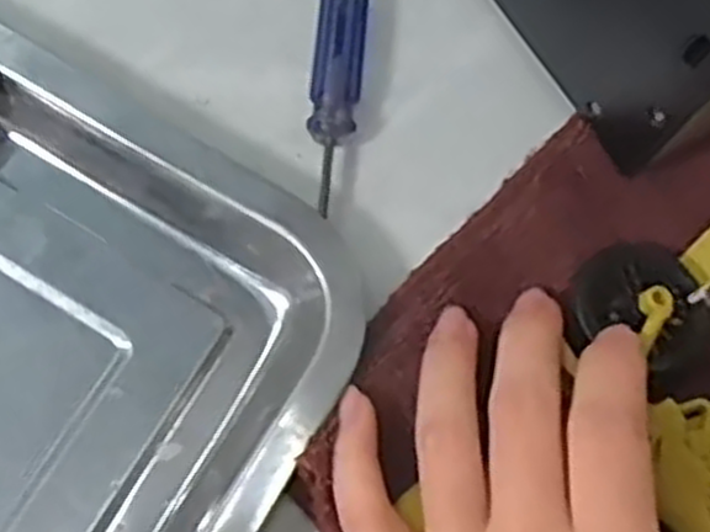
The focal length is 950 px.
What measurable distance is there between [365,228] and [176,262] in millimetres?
59

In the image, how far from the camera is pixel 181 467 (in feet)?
0.846

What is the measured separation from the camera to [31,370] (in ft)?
0.855

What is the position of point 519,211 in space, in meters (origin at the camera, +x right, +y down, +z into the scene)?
(0.047, -0.016, 0.286)

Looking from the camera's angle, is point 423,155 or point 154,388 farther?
point 423,155

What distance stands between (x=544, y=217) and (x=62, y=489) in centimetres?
15.8

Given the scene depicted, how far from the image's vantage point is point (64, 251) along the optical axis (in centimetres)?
27.3

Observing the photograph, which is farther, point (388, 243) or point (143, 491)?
point (388, 243)

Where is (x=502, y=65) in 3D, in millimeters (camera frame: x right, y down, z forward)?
(45, -63, 308)

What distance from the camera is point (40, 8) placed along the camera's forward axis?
297mm

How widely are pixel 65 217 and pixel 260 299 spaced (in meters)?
0.064

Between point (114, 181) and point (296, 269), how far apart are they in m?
0.062

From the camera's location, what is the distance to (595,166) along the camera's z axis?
296mm

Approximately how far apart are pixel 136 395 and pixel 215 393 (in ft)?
0.073

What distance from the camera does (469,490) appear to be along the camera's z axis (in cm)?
23.6

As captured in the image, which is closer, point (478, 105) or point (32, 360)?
point (32, 360)

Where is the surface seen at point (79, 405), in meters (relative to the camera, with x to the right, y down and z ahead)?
(-0.077, 0.039, 0.259)

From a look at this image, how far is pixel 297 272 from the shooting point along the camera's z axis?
10.63 inches

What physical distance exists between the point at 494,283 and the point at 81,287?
12.0cm

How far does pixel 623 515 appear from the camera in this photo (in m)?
0.222

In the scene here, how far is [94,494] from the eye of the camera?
250 millimetres
